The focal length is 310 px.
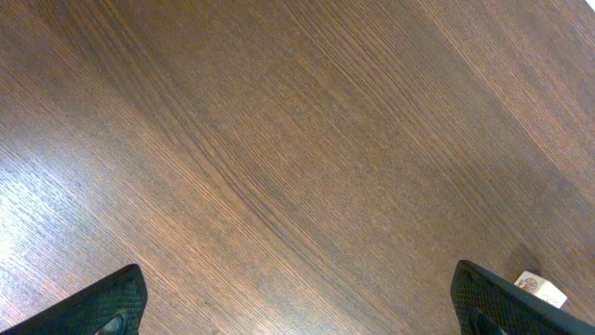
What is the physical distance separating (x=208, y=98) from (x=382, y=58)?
0.180 meters

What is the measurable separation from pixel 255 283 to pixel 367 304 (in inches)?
4.68

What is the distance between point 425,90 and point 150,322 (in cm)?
36.2

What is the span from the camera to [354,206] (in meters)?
0.320

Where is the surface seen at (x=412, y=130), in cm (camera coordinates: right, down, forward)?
(12.0, -3.9, 32.4)

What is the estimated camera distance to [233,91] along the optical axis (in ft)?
1.004

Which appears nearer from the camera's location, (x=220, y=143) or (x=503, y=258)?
(x=220, y=143)

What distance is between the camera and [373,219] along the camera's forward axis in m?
0.322

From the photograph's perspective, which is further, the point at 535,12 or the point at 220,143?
the point at 535,12

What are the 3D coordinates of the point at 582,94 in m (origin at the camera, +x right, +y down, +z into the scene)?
(0.316, -0.081, 0.340)

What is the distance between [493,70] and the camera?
1.083ft

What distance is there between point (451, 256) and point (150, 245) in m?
0.309

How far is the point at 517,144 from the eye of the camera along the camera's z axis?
13.18 inches

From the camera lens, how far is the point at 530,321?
64 millimetres

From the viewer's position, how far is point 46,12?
28.9 cm

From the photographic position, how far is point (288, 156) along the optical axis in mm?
313

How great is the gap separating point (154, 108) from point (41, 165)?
0.116 meters

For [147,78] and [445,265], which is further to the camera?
[445,265]

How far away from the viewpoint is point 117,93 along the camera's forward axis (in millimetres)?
296

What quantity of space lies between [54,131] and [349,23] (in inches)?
11.91

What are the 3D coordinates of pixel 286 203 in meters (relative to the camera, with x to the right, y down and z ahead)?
(-0.011, 0.036, 0.314)
